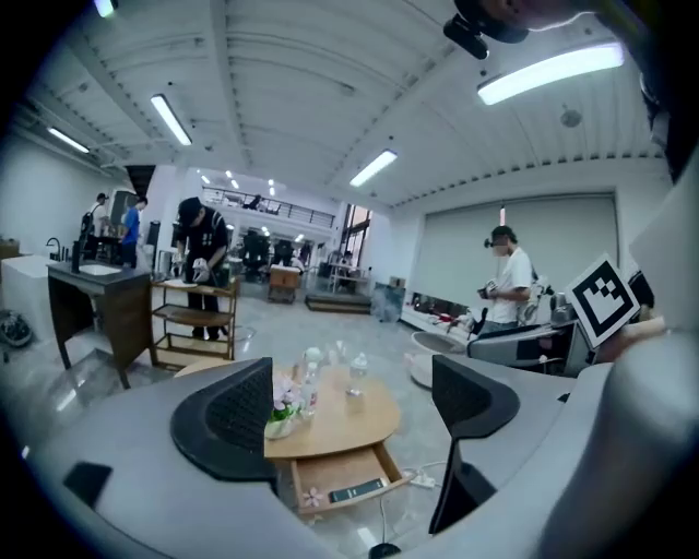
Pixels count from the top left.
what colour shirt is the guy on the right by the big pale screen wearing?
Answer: His shirt is white.
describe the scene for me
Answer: It's a large bright indoor space with a white ceiling, strip lights and a shiny floor, seen through a wide fisheye lens. A small table with bottles, flowers and an open drawer sits just beyond the gripper. Several people are standing around the room, some of them working at tables or handling equipment.
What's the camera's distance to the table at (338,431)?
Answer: 0.46 m.
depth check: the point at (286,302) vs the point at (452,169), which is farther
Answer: The point at (286,302).
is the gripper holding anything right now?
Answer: No, nothing between the jaws.
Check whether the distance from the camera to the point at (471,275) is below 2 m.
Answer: No.
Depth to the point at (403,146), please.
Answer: 1.97 m.
